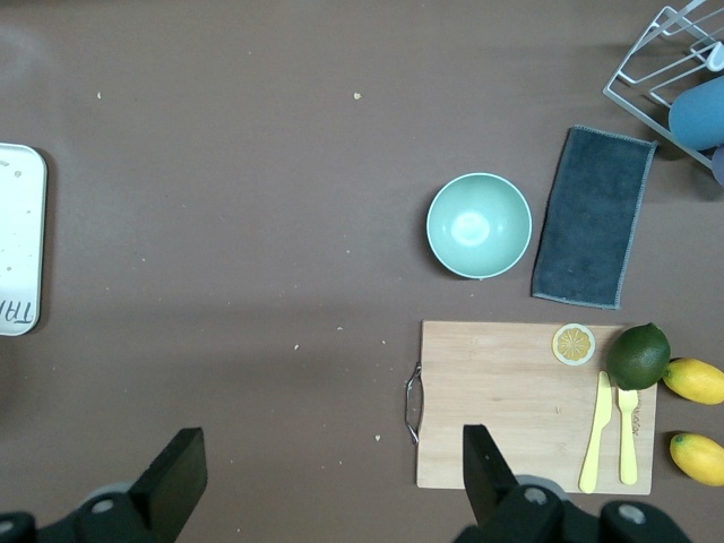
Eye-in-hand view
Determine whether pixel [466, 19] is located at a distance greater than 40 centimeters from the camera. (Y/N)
Y
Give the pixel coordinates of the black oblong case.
I can't spot any black oblong case.
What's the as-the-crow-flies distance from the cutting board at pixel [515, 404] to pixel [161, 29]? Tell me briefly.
About 71.1 centimeters, straight-line.
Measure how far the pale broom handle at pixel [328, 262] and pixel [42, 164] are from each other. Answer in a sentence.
This photo doesn't show any pale broom handle.
